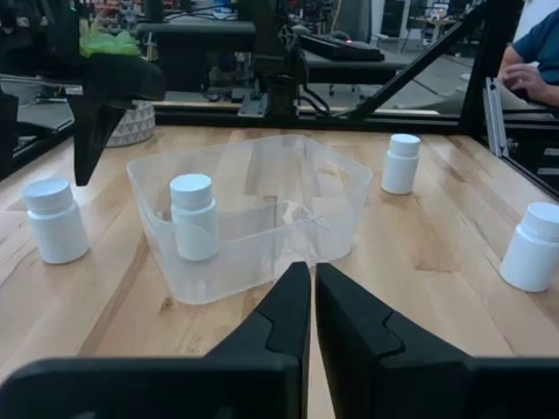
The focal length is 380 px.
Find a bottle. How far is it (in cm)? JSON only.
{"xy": [54, 213], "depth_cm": 32.8}
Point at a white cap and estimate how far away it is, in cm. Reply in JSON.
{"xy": [190, 185], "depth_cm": 31.8}
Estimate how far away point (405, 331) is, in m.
0.066
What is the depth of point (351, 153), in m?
0.633
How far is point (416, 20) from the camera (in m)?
3.402
